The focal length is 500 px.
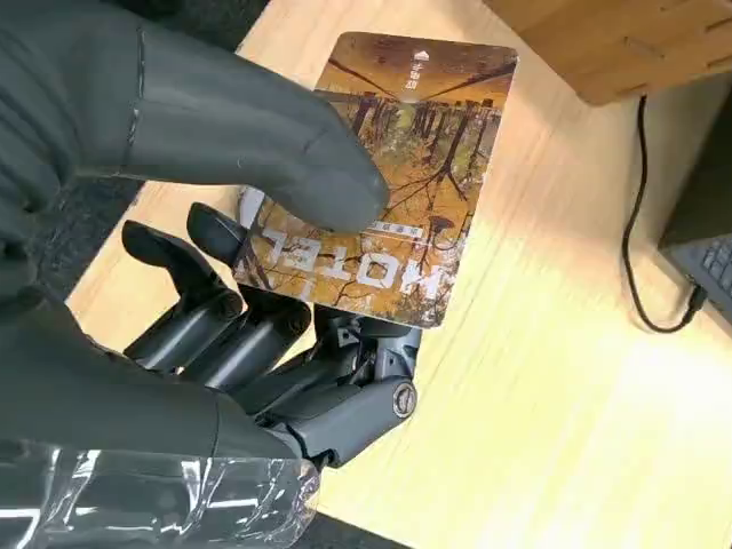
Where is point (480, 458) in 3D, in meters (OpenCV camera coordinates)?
(0.081, 0.129, 0.345)

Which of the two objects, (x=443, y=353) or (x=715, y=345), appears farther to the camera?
(x=715, y=345)

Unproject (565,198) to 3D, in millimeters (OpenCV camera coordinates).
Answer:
(151, -58, 372)

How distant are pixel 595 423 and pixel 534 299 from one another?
12.3 cm

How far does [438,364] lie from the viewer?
0.327 meters

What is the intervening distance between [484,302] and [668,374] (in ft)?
0.714

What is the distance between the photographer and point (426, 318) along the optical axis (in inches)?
5.25

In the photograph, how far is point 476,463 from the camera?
0.343 m

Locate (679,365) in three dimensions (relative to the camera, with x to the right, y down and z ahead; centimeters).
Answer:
(28.3, 8.2, 43.8)

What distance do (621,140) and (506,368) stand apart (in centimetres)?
21.1

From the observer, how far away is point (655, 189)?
0.417 metres

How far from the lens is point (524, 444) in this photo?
0.362 meters

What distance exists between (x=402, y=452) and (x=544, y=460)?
128mm

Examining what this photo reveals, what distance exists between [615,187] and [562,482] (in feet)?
0.781

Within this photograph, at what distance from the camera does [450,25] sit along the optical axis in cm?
33.9

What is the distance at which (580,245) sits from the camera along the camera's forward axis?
0.381 meters

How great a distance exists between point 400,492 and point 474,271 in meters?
0.153

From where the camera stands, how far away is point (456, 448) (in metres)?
0.336

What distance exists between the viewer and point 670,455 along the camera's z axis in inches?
17.02

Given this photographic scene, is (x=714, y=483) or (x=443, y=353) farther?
(x=714, y=483)

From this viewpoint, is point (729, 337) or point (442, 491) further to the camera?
point (729, 337)
